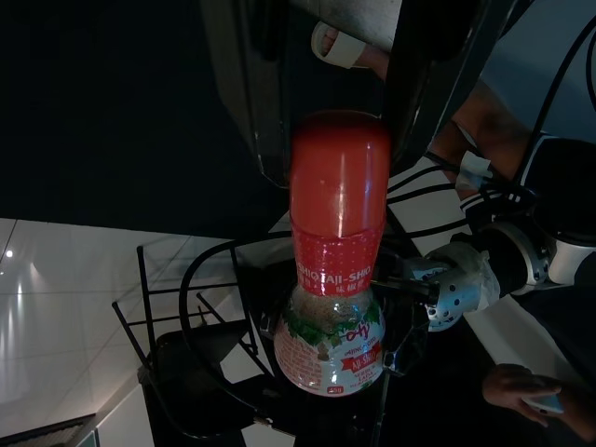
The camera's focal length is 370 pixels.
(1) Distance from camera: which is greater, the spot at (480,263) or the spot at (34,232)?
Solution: Looks like the spot at (34,232).
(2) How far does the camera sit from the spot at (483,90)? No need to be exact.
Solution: Approximately 923 millimetres.
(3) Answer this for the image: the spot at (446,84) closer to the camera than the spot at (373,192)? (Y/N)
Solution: Y
